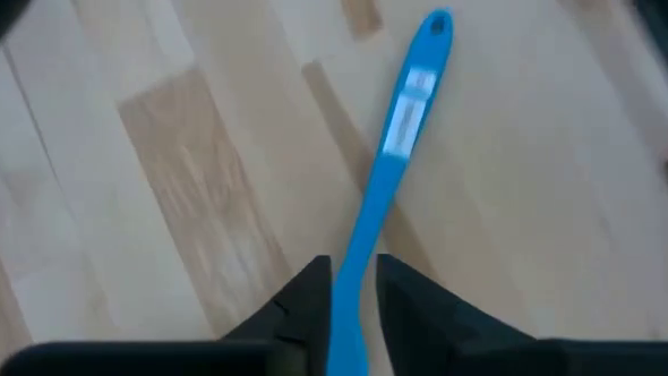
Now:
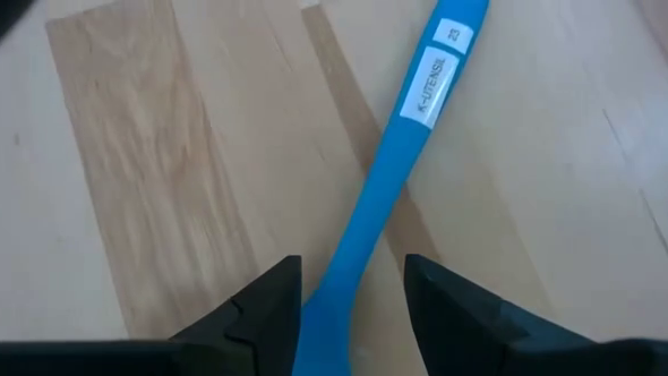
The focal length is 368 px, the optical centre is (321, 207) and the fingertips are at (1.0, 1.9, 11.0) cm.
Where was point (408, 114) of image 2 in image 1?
[389, 150]
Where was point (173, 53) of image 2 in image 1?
[211, 120]
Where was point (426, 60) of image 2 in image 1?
[399, 107]
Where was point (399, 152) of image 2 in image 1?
[385, 179]
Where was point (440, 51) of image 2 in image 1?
[410, 98]
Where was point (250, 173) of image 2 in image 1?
[278, 202]
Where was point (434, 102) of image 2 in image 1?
[408, 138]
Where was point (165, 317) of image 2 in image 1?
[231, 309]
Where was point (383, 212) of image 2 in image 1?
[376, 225]
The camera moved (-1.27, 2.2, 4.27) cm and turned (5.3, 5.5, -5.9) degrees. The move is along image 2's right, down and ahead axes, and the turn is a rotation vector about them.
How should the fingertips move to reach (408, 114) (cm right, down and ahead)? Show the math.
In image 1: (389, 150)
Lens distortion: small
Without the rotation = (389, 150) rotated by (-5.3, -5.5, 5.9) degrees = (356, 190)
Disparity in y = 190 - 114 = 76 px
Pixels from centre = 190 - 207 = -17 px
Depth = (focal length * move down - pixels from centre * move ahead) / disparity = (368 * 2.2 - (-17) * 4.27) / 76 = (809.6 - (-72.59)) / 76 = 882.19 / 76 = 11.6 cm
Right of the camera = (x - centre x) * depth / focal length = (408 - 321) * 11.6 / 368 = 2.7 cm
Down from the camera = (y - centre y) * depth / focal length = (114 - 207) * 11.6 / 368 = -2.9 cm
Offset = (right, down, depth) - fingertips = (2.7, -2.9, 11.6) - (1.0, 1.9, 11.0) = (1.7, -4.8, 0.6) cm
Between the fingers? no
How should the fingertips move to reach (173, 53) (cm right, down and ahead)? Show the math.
In image 1: (211, 120)
Lens distortion: small
Without the rotation = (211, 120) rotated by (-5.3, -5.5, 5.9) degrees = (182, 140)
Disparity in y = 140 - 53 = 87 px
Pixels from centre = 140 - 207 = -67 px
Depth = (focal length * move down - pixels from centre * move ahead) / disparity = (368 * 2.2 - (-67) * 4.27) / 87 = (809.6 - (-286.09)) / 87 = 1095.69 / 87 = 12.6 cm
Right of the camera = (x - centre x) * depth / focal length = (173 - 321) * 12.6 / 368 = -5.1 cm
Down from the camera = (y - centre y) * depth / focal length = (53 - 207) * 12.6 / 368 = -5.3 cm
Offset = (right, down, depth) - fingertips = (-5.1, -5.3, 12.6) - (1.0, 1.9, 11.0) = (-6.1, -7.2, 1.6) cm
Between the fingers? no
